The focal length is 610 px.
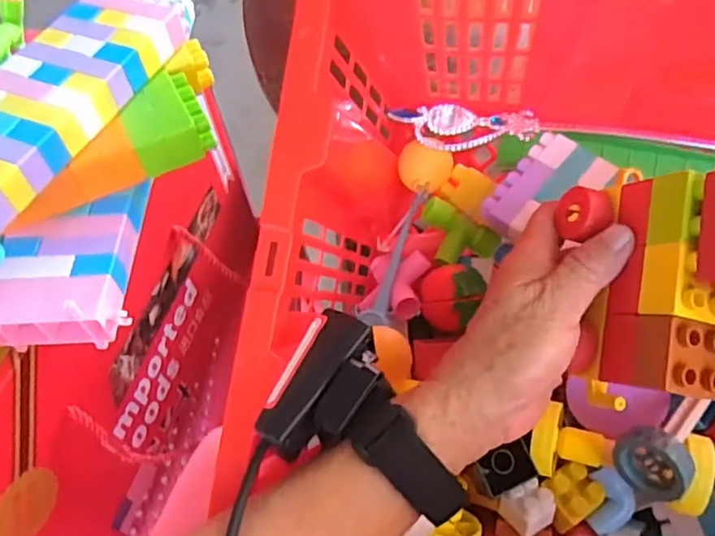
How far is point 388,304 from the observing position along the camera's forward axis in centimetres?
40.0

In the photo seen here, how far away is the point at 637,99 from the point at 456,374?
9.10 inches

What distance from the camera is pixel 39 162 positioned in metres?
0.325

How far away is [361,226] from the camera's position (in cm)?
44.3

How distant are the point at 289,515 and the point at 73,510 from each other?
0.815 ft

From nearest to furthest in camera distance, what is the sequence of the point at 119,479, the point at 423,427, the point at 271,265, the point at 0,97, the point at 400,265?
the point at 423,427, the point at 271,265, the point at 0,97, the point at 400,265, the point at 119,479

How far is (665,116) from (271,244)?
0.270m

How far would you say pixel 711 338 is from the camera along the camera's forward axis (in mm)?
259

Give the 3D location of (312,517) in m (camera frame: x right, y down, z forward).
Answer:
(-0.019, 0.105, 0.256)

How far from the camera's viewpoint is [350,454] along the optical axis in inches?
10.42

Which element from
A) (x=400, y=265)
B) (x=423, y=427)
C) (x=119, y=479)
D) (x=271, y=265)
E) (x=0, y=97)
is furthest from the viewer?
(x=119, y=479)

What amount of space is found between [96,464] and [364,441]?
26.9 centimetres

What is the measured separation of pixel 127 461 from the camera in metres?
0.466

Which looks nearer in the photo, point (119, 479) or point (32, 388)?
point (32, 388)

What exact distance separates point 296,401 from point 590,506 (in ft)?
0.658

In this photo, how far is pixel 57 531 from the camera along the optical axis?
0.413 metres

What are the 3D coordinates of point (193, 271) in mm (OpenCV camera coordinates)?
(-136, 3, 504)

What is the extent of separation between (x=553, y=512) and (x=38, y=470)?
0.312m

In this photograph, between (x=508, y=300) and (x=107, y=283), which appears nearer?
(x=508, y=300)

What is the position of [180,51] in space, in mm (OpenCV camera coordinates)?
(-114, -140, 394)

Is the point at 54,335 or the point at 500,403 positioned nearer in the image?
the point at 500,403

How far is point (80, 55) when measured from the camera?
0.362m

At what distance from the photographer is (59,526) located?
16.33 inches
